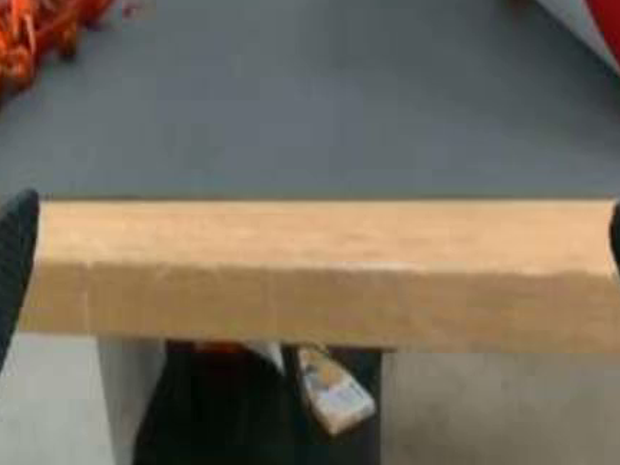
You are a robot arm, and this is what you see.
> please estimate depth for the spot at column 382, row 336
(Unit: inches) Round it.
8 in
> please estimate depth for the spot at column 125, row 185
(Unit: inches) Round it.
10 in
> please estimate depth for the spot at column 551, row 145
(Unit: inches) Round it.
10 in
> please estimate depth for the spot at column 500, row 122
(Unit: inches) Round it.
11 in
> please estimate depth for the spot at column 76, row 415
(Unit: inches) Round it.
45 in
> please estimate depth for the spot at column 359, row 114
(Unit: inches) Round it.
12 in
